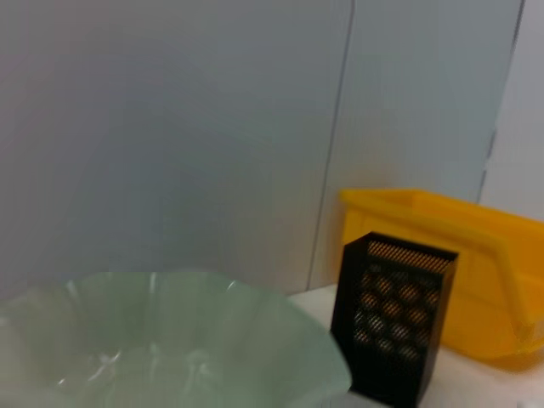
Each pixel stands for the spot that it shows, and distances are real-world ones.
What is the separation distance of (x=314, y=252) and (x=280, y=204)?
0.087 m

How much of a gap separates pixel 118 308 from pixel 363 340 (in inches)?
7.25

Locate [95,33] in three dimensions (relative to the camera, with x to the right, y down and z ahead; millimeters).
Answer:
(-113, -115, 347)

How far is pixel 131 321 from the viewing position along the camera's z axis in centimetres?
39.8

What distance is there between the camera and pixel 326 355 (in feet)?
1.116

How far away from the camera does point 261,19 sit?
17.25 inches

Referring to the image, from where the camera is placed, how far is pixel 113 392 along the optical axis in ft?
1.134

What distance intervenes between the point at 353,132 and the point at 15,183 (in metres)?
0.347

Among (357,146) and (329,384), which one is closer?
(329,384)

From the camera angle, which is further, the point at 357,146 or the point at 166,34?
the point at 357,146

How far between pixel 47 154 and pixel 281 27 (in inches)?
8.99

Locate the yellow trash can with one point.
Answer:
(461, 266)

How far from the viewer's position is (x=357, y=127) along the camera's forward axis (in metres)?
0.566

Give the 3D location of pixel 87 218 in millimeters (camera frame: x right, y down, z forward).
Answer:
(-130, 9, 378)

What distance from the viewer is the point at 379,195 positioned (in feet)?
1.948

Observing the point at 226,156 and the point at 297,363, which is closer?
the point at 297,363

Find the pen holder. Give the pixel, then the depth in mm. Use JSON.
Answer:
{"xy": [391, 326], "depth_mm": 368}

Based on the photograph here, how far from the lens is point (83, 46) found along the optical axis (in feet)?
1.128

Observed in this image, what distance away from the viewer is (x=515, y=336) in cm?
43.5
